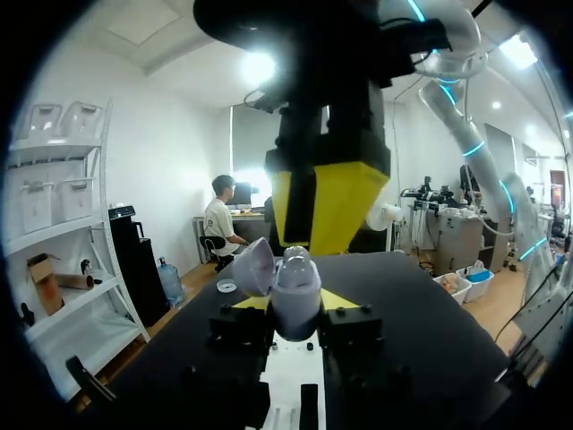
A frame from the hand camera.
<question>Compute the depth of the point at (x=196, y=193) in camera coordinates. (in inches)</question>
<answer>93.4in</answer>
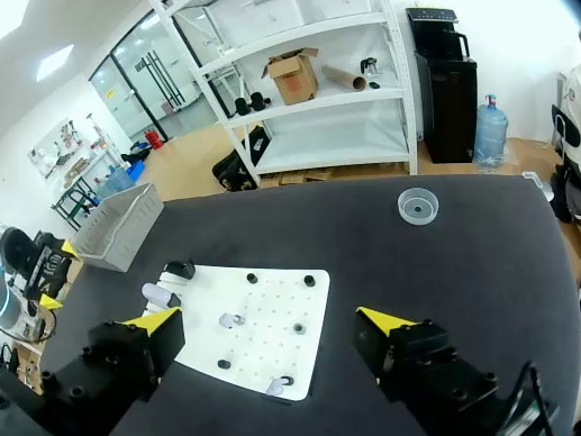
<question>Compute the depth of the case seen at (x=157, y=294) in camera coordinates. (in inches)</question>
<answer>11.4in</answer>
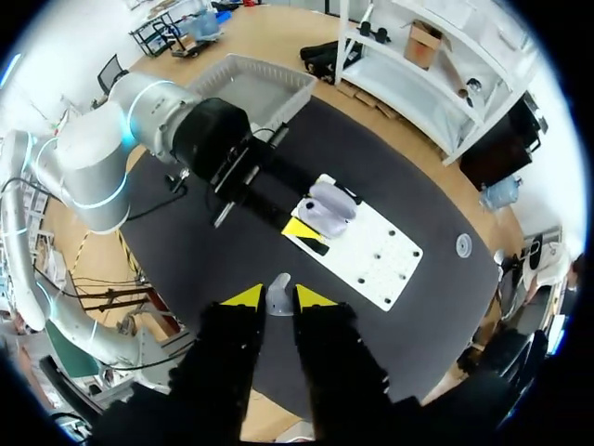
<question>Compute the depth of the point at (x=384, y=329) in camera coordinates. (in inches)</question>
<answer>13.4in</answer>
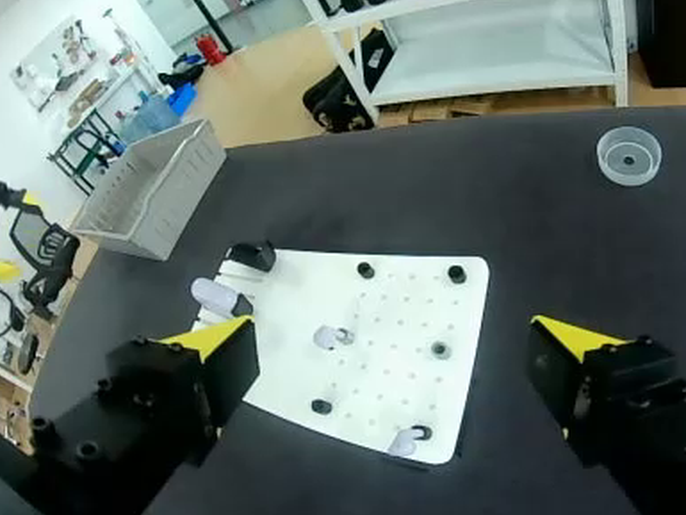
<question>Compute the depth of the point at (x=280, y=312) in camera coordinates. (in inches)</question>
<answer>13.9in</answer>
